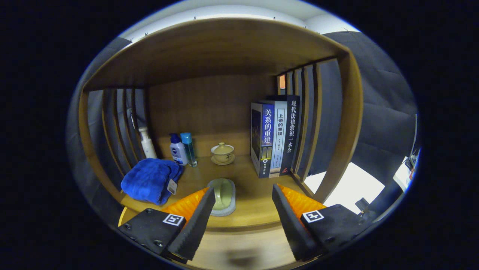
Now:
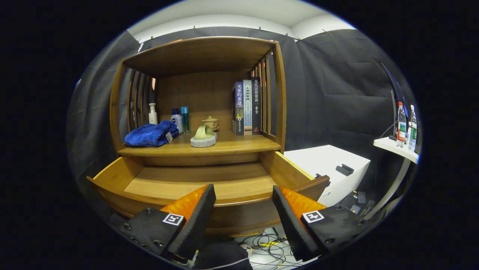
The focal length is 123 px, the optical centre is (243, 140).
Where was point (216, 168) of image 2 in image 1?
hidden
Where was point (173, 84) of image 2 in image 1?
[167, 96]
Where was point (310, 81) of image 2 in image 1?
[335, 83]
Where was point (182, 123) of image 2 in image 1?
[186, 154]
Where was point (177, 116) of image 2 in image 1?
[178, 146]
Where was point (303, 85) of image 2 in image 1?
[328, 87]
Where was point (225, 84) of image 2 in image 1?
[241, 94]
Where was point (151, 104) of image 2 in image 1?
[141, 129]
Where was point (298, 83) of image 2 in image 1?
[322, 85]
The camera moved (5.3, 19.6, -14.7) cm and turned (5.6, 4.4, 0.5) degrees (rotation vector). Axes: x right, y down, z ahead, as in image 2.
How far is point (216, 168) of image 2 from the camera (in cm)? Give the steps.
Same point in image 1: hidden, so can't triangulate
Estimated depth ≈ 44.1 cm
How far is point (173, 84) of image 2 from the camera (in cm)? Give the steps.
Same point in image 1: (167, 96)
Lens distortion: too large to triangulate
Estimated depth ≈ 54.8 cm
